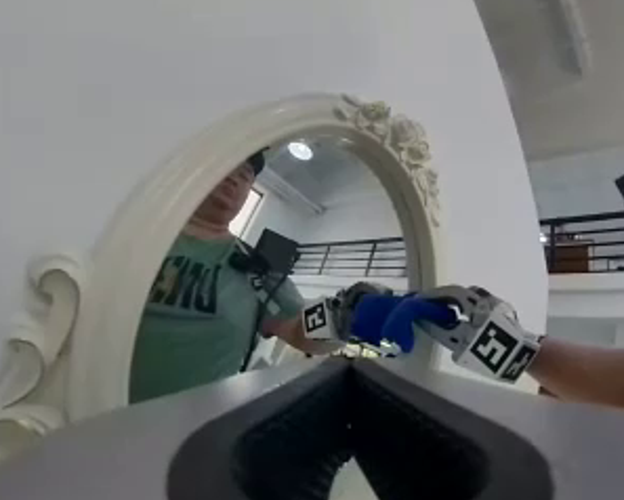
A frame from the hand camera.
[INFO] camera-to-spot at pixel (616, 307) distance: 259 cm
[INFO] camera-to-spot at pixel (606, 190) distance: 418 cm
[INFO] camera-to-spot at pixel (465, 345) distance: 41 cm
